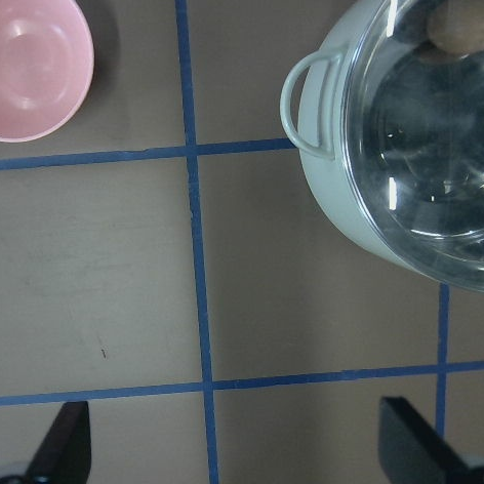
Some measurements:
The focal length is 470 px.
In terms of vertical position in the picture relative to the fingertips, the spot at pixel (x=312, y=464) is further down.
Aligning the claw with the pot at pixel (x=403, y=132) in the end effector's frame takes 7in right and 5in up.
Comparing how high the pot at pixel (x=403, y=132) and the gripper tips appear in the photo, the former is higher.
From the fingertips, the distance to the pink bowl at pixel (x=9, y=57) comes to 15in.
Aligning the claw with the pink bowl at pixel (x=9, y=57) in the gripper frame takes 7in left and 7in up.
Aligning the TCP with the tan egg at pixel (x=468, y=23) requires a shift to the right.
